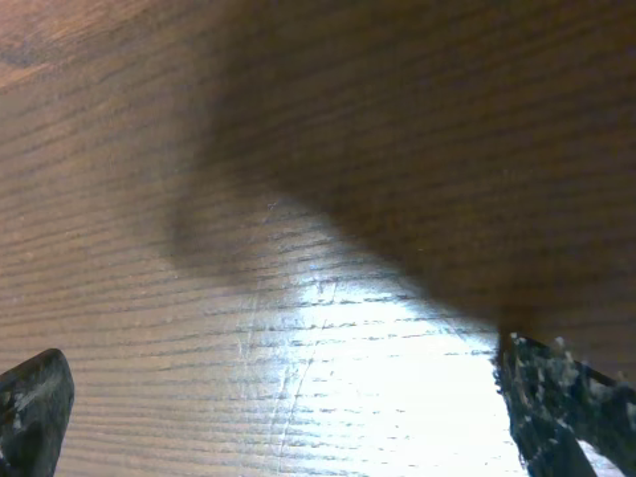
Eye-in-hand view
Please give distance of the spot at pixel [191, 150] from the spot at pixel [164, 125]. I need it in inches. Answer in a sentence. The spot at pixel [164, 125] lies at a distance from the spot at pixel [191, 150] of about 0.4 in.
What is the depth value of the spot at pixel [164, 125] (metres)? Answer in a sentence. The spot at pixel [164, 125] lies at roughly 0.114 m from the camera.
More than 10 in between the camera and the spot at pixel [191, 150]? No
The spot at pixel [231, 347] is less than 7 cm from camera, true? No
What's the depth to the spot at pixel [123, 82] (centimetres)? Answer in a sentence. Measured from the camera, the spot at pixel [123, 82] is 11.4 cm away.
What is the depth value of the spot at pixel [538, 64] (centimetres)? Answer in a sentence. The range from the camera to the spot at pixel [538, 64] is 8.9 cm.
